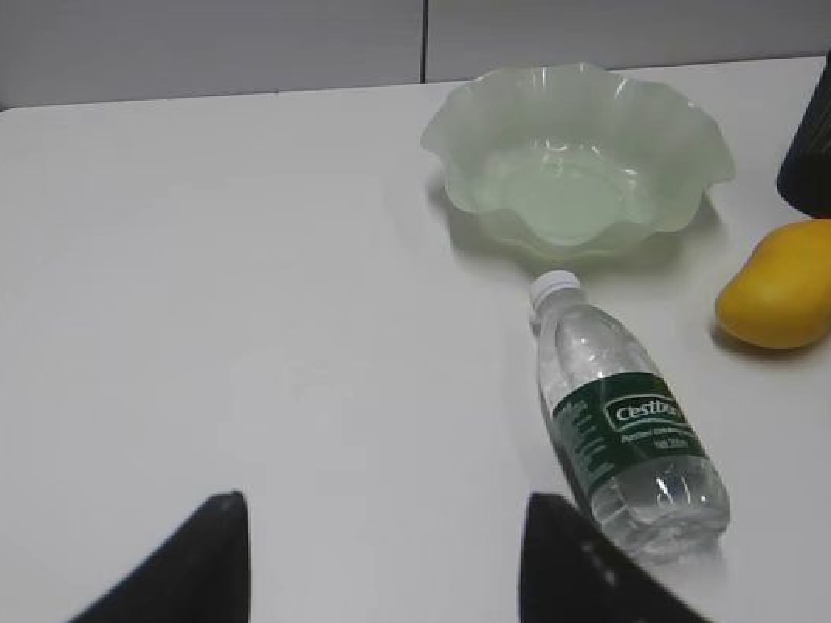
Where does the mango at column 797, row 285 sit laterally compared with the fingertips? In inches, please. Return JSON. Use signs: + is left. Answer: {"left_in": -9.5}
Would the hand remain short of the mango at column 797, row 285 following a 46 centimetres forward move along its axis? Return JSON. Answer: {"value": false}
